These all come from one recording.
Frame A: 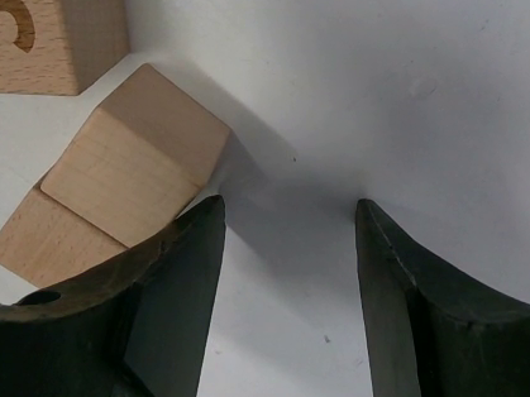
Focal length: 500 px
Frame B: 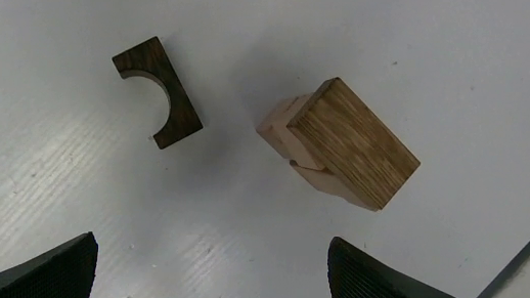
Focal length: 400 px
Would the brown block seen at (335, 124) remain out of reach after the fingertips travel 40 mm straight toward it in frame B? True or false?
true

